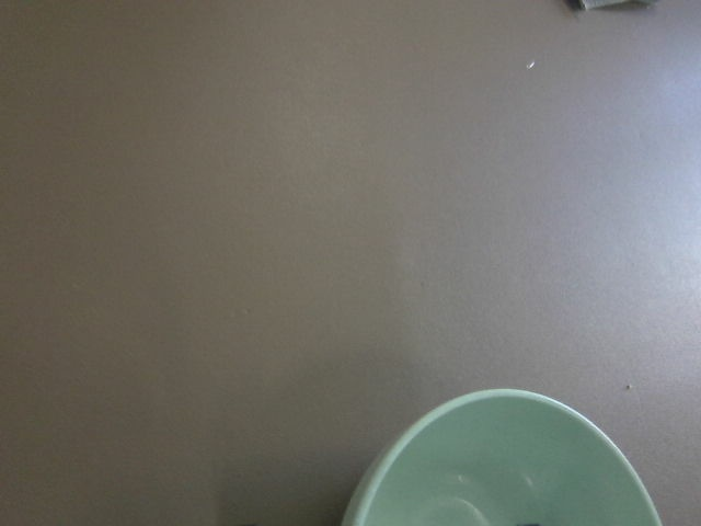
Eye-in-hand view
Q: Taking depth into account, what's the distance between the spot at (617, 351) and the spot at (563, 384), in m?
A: around 0.051 meters
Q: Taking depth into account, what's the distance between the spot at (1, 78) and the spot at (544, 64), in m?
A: around 0.348 meters
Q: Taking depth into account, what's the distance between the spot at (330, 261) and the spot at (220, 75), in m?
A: around 0.119 meters
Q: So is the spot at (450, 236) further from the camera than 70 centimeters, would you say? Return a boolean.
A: false
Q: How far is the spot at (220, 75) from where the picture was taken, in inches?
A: around 11.0 inches
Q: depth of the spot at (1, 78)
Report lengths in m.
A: around 0.236 meters
